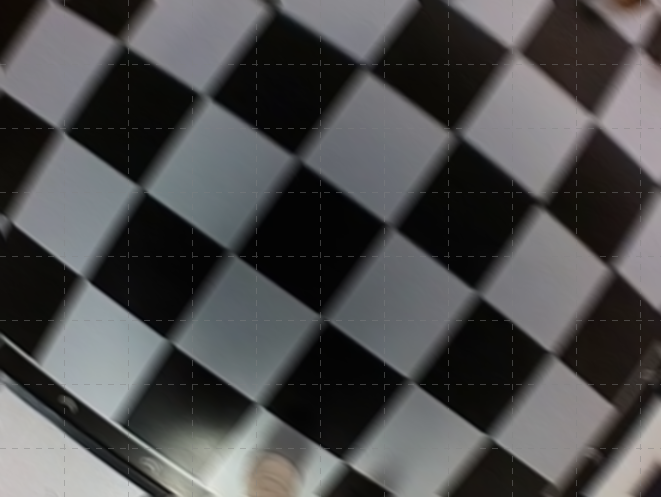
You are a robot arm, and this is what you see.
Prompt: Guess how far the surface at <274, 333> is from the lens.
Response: 0.156 m

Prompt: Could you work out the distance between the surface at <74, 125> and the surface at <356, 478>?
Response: 0.135 m

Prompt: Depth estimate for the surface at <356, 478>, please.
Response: 0.159 m

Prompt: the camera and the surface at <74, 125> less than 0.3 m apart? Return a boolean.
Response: true

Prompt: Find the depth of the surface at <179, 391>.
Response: 0.156 m

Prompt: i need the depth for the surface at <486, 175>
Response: 0.156 m

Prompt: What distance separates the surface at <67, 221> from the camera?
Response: 0.152 m

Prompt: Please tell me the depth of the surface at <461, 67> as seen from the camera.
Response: 0.155 m

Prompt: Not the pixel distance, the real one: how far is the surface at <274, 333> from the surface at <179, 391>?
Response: 0.033 m

